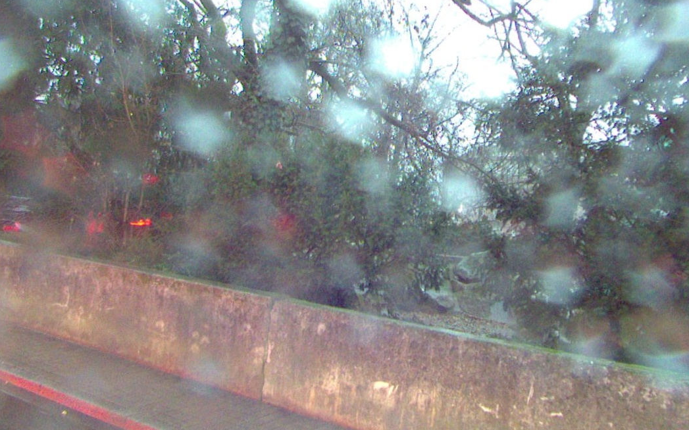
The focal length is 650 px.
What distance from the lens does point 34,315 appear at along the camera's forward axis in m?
6.79

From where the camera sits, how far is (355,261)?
6106mm

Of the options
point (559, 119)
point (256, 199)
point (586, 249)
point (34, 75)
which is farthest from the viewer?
point (34, 75)

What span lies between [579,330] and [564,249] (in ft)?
2.41

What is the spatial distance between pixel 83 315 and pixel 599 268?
16.0 feet

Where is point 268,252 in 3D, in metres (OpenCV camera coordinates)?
(-0.73, 0.35, 6.36)

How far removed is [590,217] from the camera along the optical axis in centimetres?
571

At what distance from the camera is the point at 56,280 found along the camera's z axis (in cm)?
664

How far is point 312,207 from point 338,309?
1.02 meters

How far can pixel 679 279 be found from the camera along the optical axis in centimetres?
541

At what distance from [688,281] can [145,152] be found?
705 cm

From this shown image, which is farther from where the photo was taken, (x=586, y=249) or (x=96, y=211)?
(x=96, y=211)

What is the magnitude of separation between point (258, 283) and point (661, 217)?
12.3ft

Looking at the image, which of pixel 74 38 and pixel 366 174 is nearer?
pixel 366 174

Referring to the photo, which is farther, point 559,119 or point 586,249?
point 559,119

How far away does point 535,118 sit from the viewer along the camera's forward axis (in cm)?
579

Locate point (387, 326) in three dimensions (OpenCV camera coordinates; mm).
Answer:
(422, 1031, 6194)

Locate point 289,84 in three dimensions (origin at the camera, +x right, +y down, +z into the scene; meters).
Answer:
(-0.66, -1.51, 7.93)

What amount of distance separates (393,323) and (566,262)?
1742mm

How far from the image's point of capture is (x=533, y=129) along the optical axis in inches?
203

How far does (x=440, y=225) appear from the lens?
611cm

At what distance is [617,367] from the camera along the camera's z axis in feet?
17.6

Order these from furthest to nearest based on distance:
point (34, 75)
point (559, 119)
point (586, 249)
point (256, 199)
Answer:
point (34, 75)
point (256, 199)
point (559, 119)
point (586, 249)
